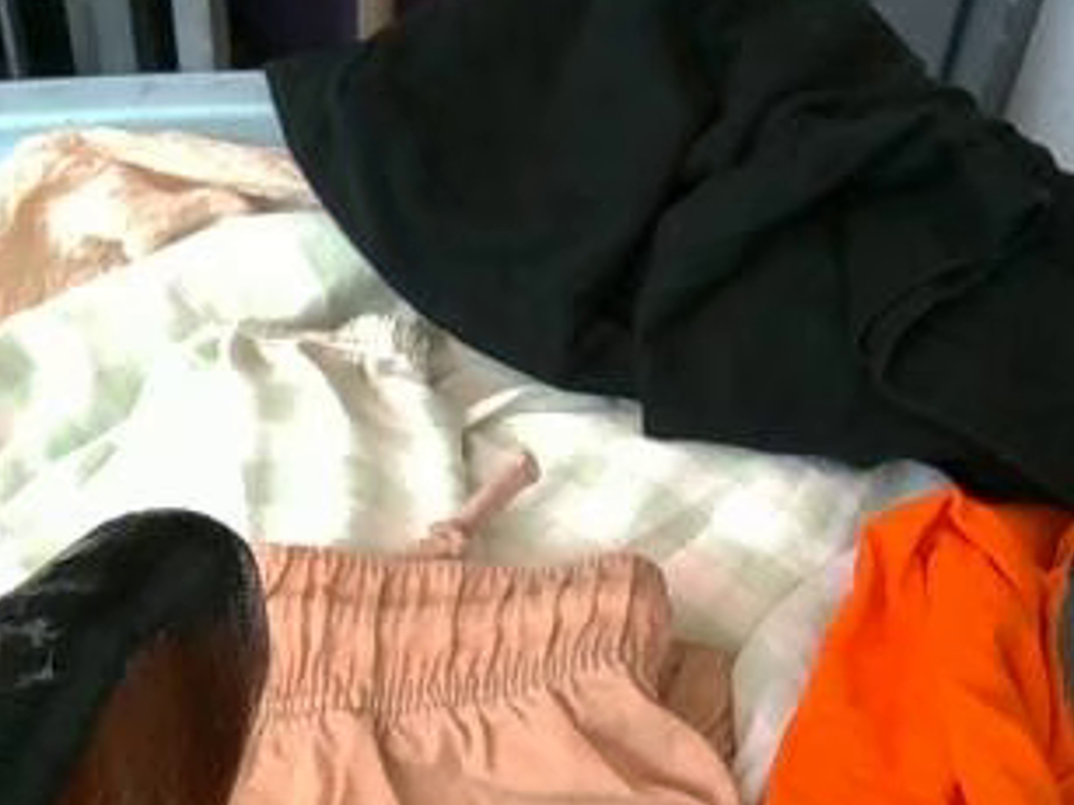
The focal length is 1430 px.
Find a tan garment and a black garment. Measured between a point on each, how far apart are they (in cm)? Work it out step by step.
Tan garment: at (78, 204), depth: about 38.3 cm
Black garment: at (655, 162), depth: about 35.2 cm
Offset across the image: about 15.4 cm
Depth offset = 38.3 - 35.2 = 3.1 cm
Straight-line distance = sqrt(offset across the image^2 + depth offset^2) = sqrt(15.4^2 + 3.1^2) = 15.7 cm
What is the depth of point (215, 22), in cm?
129.6
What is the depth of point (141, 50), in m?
1.207
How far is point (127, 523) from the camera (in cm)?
9.7
